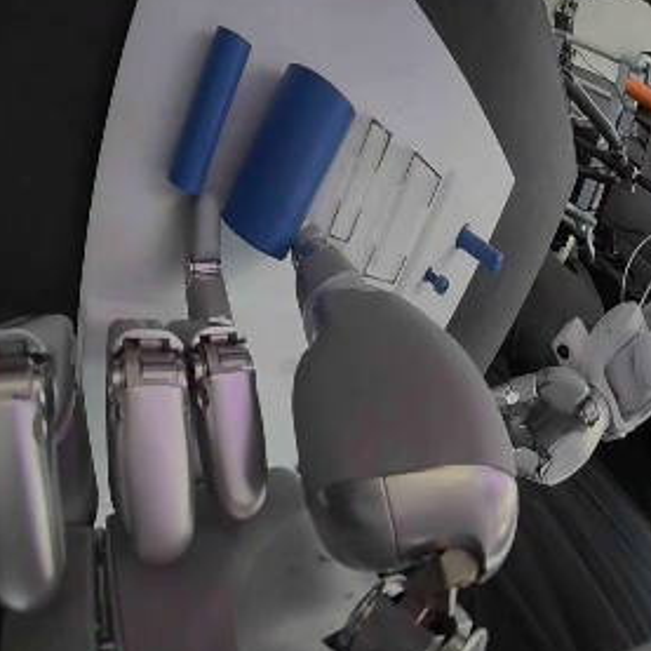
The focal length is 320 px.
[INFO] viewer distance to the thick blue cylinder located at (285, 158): 11cm
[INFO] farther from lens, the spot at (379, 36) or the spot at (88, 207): The spot at (379, 36)
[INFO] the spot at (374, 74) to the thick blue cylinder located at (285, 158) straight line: 8cm
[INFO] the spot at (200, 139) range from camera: 10cm
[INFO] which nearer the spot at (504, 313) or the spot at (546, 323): The spot at (504, 313)
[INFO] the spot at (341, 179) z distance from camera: 16cm
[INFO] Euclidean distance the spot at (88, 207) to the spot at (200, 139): 5cm
